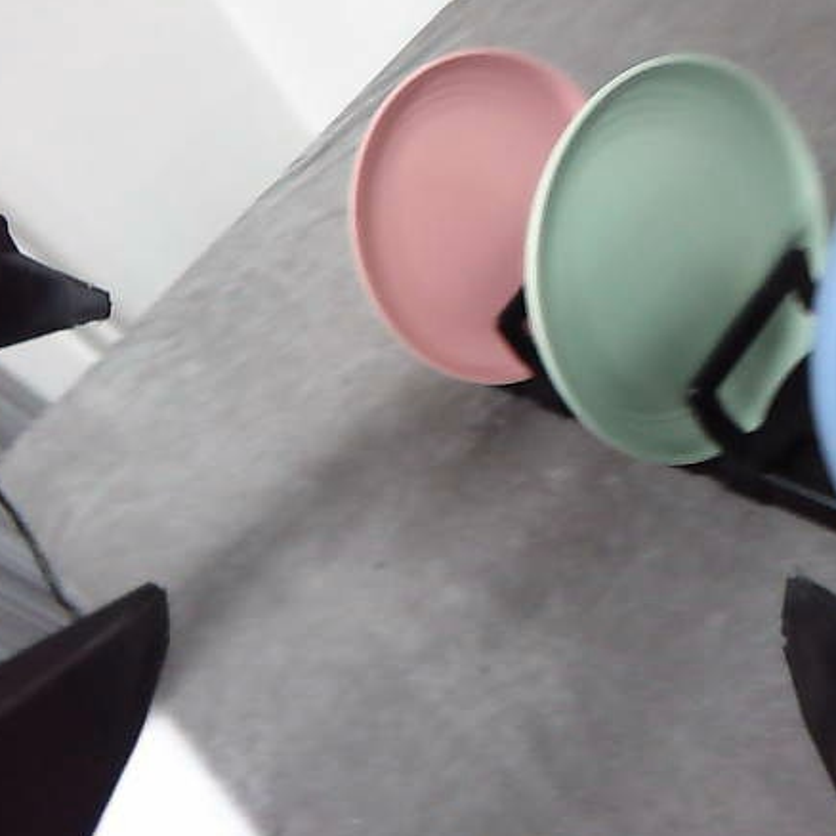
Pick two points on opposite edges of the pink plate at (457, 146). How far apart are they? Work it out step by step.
True span ≈ 18.6 cm
Edge pixels: (425, 358), (486, 49)
Apparent span = √((486 - 425)² + (358 - 49)²) = 315 px
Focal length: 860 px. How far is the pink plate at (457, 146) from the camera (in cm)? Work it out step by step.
Distance from the camera = focal length · true span / apparent span = 860 · 18.6 / 315 = 50.8 cm
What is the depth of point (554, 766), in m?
0.406
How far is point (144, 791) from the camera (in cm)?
51.8
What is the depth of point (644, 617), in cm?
43.5
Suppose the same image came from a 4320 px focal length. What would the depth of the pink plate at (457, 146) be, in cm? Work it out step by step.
Distance from the camera = focal length · true span / apparent span = 4320 · 18.6 / 315 = 255.1 cm
